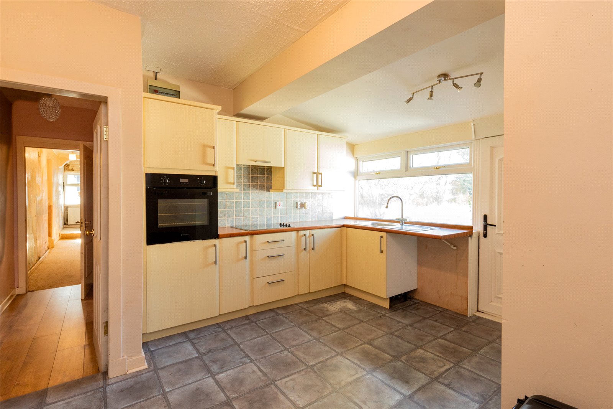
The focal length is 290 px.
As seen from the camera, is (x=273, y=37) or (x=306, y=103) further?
(x=306, y=103)

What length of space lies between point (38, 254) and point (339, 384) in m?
6.00

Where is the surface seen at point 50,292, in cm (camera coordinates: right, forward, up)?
(-325, 372, -111)

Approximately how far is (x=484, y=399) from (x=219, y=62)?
10.7ft

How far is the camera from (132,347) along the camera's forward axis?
206 cm

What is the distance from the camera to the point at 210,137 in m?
2.73

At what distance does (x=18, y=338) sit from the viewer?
98.6 inches

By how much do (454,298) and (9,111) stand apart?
5.47 m

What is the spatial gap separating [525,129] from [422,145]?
2.64 m

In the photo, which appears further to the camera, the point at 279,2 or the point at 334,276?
the point at 334,276

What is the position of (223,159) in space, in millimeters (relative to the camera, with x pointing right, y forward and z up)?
(-848, 3014, 462)

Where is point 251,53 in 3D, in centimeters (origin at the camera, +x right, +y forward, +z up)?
(-48, 256, 131)

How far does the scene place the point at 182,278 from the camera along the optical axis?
259 centimetres

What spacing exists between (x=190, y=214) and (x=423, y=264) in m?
2.67

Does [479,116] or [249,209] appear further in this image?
[249,209]

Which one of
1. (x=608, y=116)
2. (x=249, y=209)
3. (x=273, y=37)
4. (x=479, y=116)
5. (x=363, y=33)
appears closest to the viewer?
(x=608, y=116)

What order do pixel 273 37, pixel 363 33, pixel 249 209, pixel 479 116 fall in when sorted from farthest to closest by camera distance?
pixel 249 209
pixel 479 116
pixel 273 37
pixel 363 33

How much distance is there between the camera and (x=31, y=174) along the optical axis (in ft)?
14.0

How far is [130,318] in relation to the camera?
2057 millimetres

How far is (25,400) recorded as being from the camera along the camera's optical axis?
1.74m

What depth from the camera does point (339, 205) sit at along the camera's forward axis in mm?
4422

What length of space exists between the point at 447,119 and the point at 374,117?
0.77m

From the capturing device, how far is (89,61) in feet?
6.15
